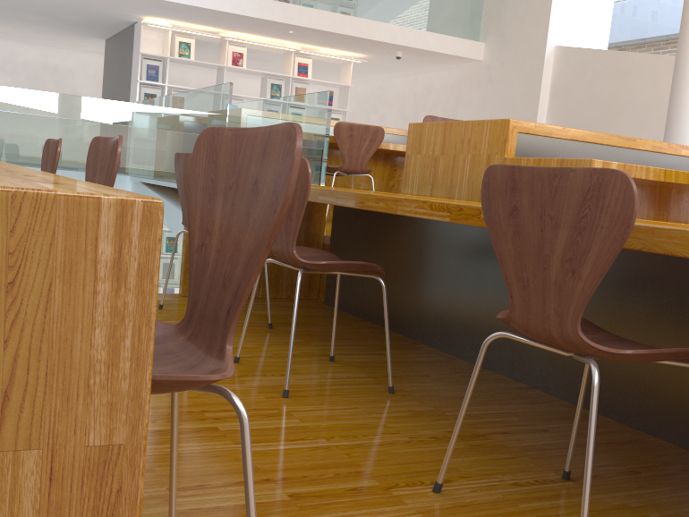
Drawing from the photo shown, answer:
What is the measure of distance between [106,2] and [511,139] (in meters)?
6.63

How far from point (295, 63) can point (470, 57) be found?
2224mm

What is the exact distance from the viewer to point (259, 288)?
13.4 feet

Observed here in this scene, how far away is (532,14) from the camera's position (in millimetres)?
9392

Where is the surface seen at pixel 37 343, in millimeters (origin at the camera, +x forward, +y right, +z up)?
(450, -178, -49)

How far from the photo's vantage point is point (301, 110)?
4.56m

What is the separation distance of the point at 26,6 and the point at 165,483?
29.7ft

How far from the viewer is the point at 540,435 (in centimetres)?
218

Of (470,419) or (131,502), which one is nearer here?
(131,502)

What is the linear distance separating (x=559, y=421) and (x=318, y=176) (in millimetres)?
2301

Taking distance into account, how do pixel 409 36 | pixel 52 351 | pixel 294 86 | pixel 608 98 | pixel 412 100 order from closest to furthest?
pixel 52 351 → pixel 608 98 → pixel 409 36 → pixel 294 86 → pixel 412 100

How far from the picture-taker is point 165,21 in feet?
30.7

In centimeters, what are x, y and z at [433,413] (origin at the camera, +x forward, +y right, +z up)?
(228, 25, -45)

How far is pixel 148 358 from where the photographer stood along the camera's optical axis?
19.0 inches

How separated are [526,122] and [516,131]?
6 cm

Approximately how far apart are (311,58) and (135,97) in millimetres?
2420

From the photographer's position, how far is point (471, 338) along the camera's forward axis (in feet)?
9.96

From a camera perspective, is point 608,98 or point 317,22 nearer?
point 608,98

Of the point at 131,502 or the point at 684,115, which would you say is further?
the point at 684,115

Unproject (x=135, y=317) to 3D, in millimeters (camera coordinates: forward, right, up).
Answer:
(475, -127, -36)

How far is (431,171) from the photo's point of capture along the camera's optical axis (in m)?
3.74

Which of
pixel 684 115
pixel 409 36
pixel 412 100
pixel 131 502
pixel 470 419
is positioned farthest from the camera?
pixel 412 100

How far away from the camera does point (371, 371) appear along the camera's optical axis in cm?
272
